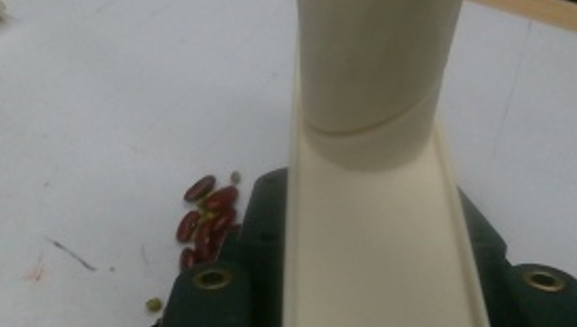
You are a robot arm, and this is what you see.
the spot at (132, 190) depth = 7.5 in
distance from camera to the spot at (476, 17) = 12.3 in
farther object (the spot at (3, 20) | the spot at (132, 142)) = the spot at (3, 20)
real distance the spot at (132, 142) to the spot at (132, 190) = 1.2 in
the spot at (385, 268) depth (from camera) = 2.9 in
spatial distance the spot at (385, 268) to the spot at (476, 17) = 11.3 in
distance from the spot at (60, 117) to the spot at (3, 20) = 3.8 in
